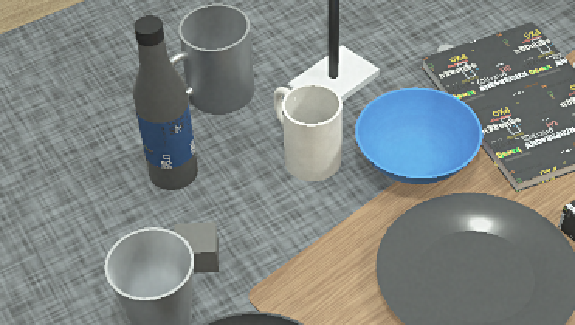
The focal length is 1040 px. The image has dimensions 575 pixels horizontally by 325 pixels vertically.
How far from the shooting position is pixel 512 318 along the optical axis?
109.0 cm

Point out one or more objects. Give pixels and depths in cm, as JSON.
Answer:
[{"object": "cup", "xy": [154, 274], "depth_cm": 110.2}]

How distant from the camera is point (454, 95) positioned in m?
1.29

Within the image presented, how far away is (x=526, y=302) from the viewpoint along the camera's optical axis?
1.10 m

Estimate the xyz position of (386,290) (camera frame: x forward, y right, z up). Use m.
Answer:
(1.105, 0.104, -0.135)

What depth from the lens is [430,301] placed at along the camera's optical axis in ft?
3.63

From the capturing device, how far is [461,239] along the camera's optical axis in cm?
116.1

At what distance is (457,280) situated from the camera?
3.687ft

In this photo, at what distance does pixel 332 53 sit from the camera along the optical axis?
50.99 inches

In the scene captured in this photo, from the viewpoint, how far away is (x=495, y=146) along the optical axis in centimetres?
123.6
